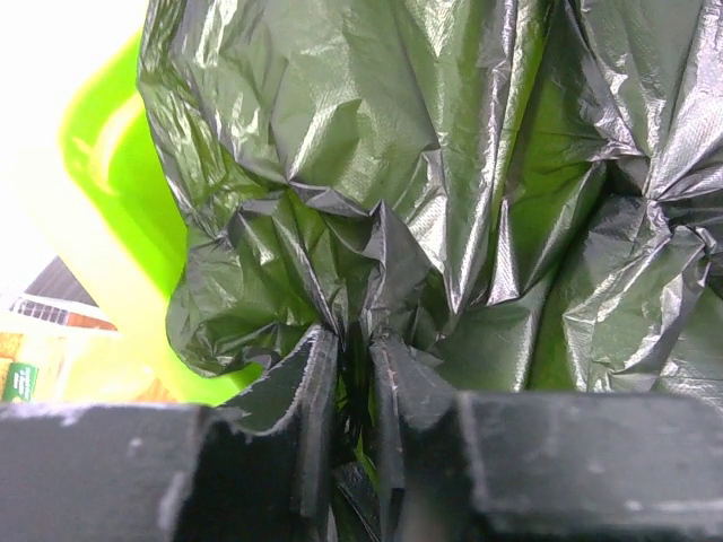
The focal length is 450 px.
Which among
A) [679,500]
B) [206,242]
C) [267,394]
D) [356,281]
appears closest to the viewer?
[679,500]

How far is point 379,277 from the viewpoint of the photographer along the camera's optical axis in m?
0.132

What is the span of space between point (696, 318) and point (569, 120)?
84 millimetres

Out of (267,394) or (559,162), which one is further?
(559,162)

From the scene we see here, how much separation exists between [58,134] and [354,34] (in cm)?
13.6

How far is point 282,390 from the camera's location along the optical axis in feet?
0.279

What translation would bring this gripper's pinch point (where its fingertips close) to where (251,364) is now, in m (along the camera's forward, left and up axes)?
(0.013, 0.037, -0.015)

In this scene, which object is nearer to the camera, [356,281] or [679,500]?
[679,500]

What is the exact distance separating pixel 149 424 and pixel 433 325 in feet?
0.385

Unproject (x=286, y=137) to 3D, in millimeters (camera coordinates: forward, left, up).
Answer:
(140, 24, 43)

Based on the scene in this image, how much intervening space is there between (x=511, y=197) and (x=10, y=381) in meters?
0.295

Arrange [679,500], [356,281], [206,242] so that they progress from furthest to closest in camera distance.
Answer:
1. [206,242]
2. [356,281]
3. [679,500]

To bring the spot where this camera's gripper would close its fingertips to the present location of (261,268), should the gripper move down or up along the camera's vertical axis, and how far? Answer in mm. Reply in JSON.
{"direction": "up", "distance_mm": 20}

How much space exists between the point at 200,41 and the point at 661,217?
0.560 ft

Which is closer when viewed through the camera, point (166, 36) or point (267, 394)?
point (267, 394)

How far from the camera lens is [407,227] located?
0.139 metres

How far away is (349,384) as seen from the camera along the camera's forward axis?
0.131 meters

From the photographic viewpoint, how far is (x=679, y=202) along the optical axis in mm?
158

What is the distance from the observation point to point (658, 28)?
0.149m

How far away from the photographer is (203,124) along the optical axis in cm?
15.6

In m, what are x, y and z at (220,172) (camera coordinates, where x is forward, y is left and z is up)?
(0.157, 0.050, 0.036)

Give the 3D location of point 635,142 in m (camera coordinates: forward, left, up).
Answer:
(0.152, -0.095, 0.045)

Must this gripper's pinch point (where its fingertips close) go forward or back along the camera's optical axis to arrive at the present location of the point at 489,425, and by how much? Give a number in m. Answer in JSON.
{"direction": "back", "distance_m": 0.112}

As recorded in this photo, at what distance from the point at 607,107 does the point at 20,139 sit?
0.233 metres

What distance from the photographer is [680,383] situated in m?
0.152

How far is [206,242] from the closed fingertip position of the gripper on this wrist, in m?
0.062

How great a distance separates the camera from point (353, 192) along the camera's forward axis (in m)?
0.142
